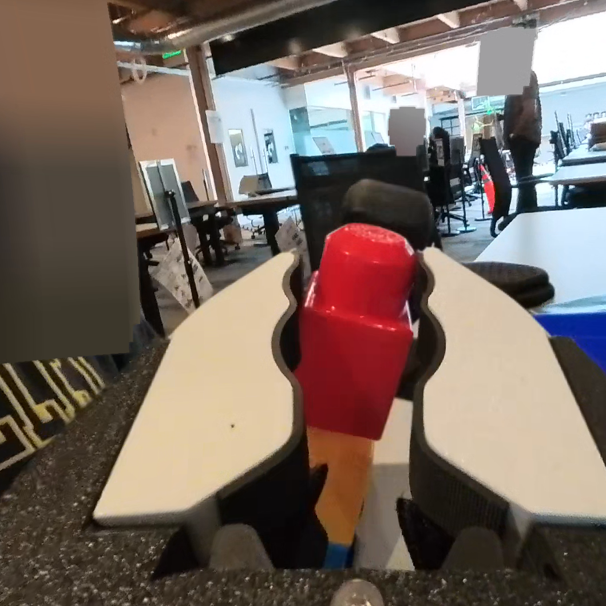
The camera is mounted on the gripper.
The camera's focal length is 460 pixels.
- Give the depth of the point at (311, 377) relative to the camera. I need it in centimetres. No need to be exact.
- Approximately 13cm.
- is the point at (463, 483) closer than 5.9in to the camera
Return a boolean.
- True
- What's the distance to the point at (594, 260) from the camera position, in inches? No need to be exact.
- Approximately 35in.
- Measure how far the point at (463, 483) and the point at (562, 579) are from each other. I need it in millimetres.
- Approximately 16mm.
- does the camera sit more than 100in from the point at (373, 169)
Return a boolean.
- False
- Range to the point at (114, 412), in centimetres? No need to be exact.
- Approximately 8cm.
